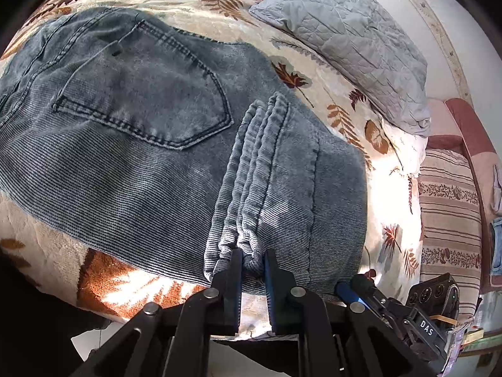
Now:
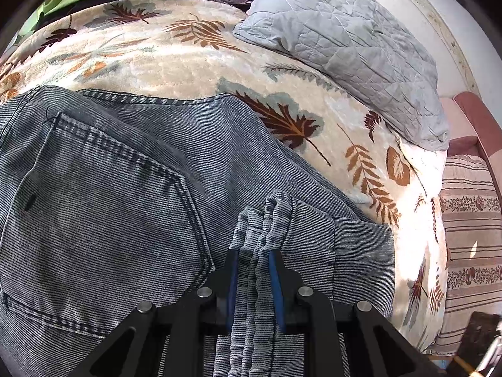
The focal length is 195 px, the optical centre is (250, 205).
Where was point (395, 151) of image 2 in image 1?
[376, 126]
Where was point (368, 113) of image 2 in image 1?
[354, 90]
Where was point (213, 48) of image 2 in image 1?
[233, 18]
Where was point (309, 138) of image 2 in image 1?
[298, 87]
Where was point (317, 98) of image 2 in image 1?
[310, 67]
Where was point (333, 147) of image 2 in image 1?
[317, 98]
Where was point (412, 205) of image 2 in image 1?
[387, 170]
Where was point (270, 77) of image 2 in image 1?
[274, 46]
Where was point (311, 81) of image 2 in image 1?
[307, 55]
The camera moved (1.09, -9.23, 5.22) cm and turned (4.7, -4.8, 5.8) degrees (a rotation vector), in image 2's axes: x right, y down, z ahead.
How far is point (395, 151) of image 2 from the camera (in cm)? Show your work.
Match in image 1: (376, 126)
Lens distortion: too large to triangulate
Depth by eye ≈ 36.8 cm
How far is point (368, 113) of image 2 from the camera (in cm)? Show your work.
Match in image 1: (354, 90)
Lens distortion: too large to triangulate
Depth by eye ≈ 35.1 cm
